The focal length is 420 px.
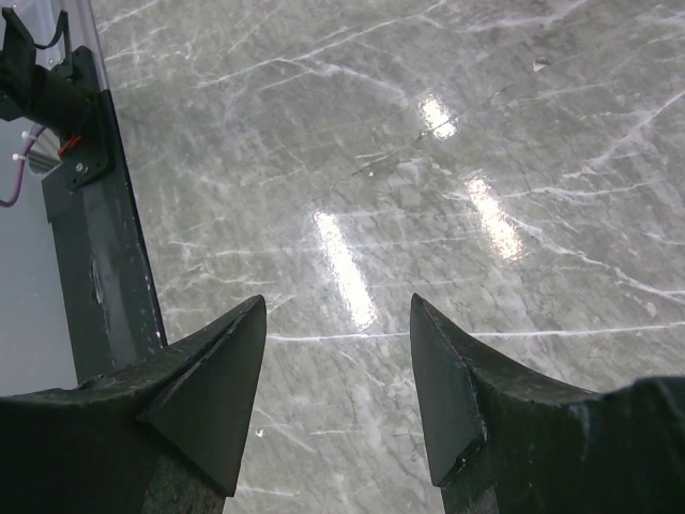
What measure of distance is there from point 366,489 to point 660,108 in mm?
355

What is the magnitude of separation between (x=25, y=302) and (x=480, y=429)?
600 millimetres

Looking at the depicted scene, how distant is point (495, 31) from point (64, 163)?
507 mm

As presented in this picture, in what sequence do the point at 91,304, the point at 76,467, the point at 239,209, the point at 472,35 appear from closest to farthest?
the point at 76,467 < the point at 472,35 < the point at 239,209 < the point at 91,304

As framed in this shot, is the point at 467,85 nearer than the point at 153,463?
No

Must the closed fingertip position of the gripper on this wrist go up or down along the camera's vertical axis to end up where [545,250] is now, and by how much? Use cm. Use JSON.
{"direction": "up", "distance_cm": 2.2}

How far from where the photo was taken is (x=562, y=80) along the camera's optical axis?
327 millimetres

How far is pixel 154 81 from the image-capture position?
500 mm

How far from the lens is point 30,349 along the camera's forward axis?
483mm

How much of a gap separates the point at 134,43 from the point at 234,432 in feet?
1.90

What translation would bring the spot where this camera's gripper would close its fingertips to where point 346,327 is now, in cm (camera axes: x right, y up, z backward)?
(0.1, -4.2, -20.3)

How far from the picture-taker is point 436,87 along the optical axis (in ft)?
1.20

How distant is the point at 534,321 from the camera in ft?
0.99

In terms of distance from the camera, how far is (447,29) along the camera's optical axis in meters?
0.37

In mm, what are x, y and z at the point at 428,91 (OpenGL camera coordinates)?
(68, 142, -366)

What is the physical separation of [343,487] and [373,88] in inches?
13.48

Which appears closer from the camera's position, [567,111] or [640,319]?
[640,319]

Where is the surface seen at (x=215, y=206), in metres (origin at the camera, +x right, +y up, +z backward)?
(-0.138, 0.049, -0.428)

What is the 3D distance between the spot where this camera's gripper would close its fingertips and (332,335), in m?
0.21

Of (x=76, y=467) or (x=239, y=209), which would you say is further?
(x=239, y=209)

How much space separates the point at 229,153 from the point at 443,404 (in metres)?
0.40

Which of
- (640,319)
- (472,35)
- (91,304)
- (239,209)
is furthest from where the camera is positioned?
(91,304)

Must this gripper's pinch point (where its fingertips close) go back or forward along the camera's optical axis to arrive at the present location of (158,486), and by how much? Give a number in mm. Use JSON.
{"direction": "back", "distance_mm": 78}

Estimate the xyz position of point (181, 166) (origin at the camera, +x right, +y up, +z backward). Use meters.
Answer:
(-0.185, 0.096, -0.457)

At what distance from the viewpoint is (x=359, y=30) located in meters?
0.41

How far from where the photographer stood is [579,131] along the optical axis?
315 millimetres

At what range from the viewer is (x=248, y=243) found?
0.40 m
